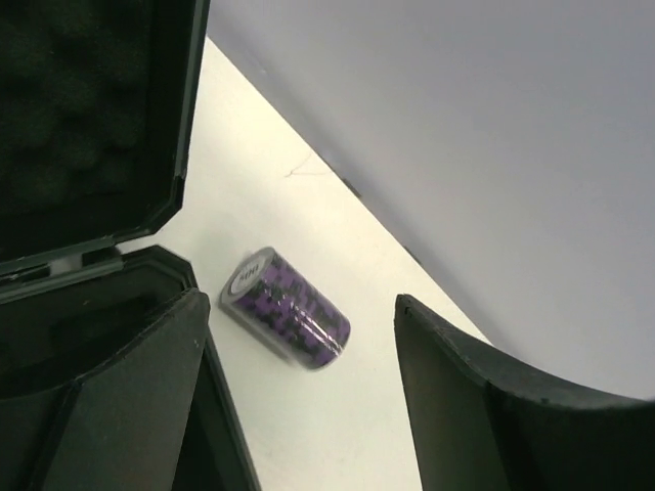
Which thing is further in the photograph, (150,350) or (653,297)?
(653,297)

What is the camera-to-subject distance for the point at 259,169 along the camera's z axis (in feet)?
0.903

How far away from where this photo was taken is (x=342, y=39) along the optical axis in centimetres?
24.4

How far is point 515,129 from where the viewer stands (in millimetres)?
241

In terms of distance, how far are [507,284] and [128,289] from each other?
0.953 ft

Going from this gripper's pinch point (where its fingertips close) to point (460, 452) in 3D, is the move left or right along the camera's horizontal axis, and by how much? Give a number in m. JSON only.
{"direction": "right", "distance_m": 0.034}

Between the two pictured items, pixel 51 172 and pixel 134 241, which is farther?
pixel 134 241

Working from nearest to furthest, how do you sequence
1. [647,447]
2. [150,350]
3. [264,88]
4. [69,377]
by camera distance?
[647,447] < [69,377] < [150,350] < [264,88]

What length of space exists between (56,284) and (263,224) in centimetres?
13.7

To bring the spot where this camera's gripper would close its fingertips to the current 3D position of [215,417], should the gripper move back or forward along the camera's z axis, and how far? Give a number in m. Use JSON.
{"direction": "forward", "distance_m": 0.026}

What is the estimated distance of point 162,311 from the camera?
0.117 metres

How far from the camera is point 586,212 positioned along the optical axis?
0.868 feet

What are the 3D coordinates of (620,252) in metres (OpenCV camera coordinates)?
(0.181, 0.004, 0.277)

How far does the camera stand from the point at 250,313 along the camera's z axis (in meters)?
0.230

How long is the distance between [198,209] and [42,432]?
193mm

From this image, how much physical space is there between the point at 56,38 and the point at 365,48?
0.162m

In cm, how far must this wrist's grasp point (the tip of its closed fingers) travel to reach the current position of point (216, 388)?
6.0

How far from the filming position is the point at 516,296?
36.2 cm

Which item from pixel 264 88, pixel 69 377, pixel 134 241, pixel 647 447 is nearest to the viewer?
pixel 647 447

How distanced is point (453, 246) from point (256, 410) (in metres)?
0.192

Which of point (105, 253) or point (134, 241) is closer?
point (105, 253)

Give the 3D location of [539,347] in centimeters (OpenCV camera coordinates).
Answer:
(19.5, 9.4, 40.9)

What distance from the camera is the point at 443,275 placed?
0.375 metres

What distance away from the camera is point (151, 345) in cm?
9.9

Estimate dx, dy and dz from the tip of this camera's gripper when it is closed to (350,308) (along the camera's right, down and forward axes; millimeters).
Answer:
(26, 25, 159)

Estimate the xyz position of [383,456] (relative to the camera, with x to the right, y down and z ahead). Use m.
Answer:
(0.039, 0.147, 0.307)

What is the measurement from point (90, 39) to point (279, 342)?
0.550ft
